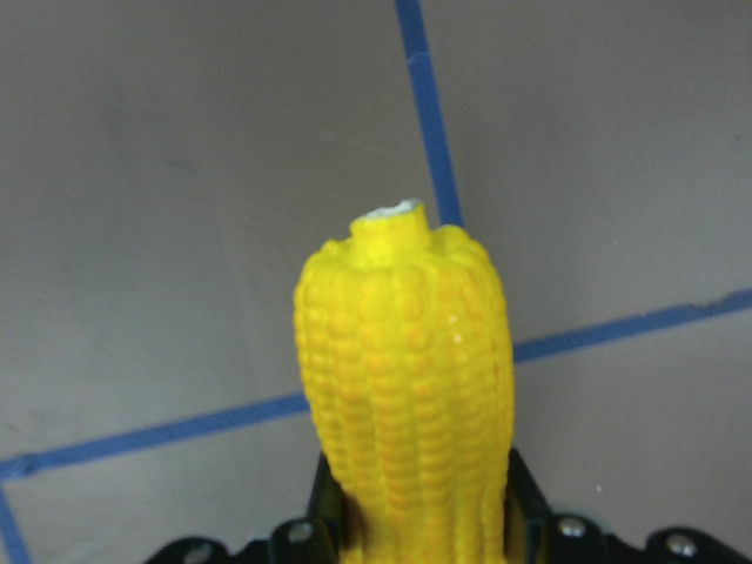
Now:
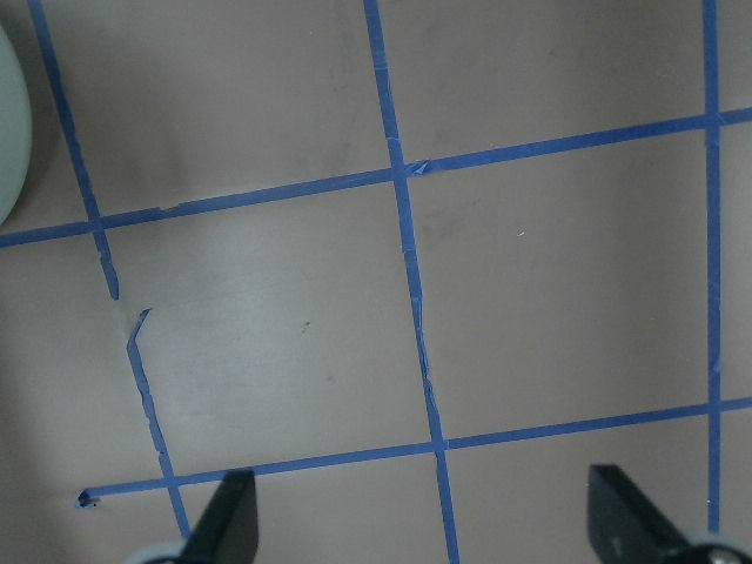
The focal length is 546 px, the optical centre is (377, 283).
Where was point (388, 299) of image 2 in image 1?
out of view
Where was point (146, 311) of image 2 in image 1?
out of view
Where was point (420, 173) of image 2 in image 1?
[17, 470]
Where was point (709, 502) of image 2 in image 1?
out of view
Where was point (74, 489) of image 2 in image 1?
out of view
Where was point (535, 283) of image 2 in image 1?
out of view
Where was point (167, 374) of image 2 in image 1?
out of view
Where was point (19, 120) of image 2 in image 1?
out of view
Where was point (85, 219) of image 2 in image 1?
out of view
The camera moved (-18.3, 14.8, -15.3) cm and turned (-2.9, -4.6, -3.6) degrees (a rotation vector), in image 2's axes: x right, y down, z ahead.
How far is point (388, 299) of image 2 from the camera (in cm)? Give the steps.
Same point in image 1: out of view, so can't triangulate
Depth by eye ~ 44.7 cm
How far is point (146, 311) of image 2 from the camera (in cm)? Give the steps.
Same point in image 1: out of view, so can't triangulate
Depth by eye ~ 45.1 cm
